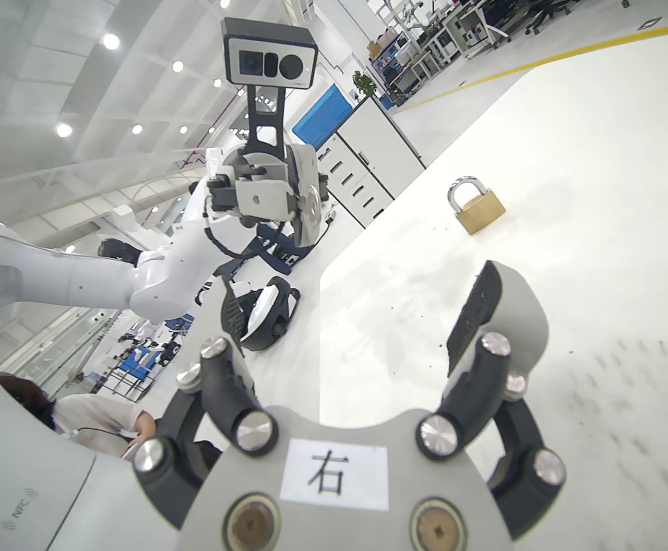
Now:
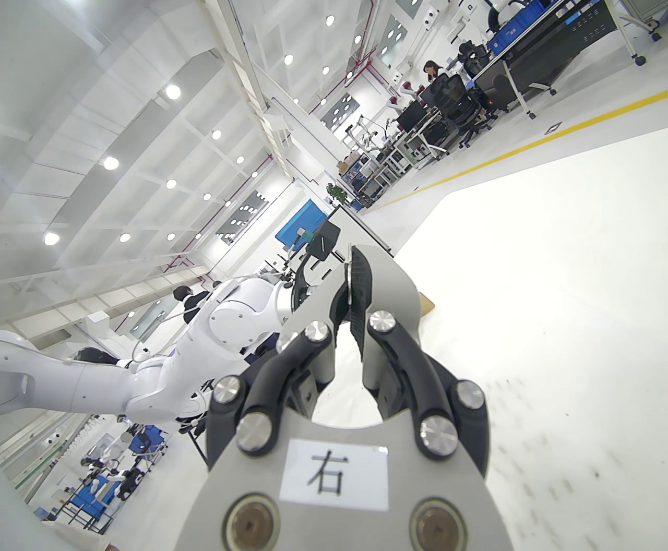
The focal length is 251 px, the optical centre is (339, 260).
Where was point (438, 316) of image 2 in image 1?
[512, 224]
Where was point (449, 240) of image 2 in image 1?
[535, 125]
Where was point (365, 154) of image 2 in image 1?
[403, 34]
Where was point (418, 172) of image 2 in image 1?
[467, 63]
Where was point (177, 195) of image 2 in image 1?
[186, 81]
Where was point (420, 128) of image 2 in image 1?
[482, 1]
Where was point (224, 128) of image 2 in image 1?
out of view
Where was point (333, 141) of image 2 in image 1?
[365, 12]
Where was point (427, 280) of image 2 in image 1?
[494, 178]
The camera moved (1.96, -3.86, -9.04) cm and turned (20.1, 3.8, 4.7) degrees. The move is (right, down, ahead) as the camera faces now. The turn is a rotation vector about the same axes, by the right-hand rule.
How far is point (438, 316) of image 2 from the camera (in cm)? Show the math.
Same point in image 1: (512, 224)
Lens distortion: small
Corrected for the turn = (512, 224) rotated by (-20.1, -3.8, -4.7) degrees = (489, 300)
Shift in x = 489 - 438 = 51 px
Pixels from centre = 489 - 339 = 150 px
Depth = (focal length × move right - pixels from centre × move ahead) / shift = (251 × 1.96 - 150 × (-9.04)) / 51 = (491.96 - (-1356)) / 51 = 1847.96 / 51 = 36.2 cm
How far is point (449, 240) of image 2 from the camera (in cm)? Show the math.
Same point in image 1: (535, 125)
Lens distortion: too large to triangulate
Estimated depth ≈ 48.4 cm
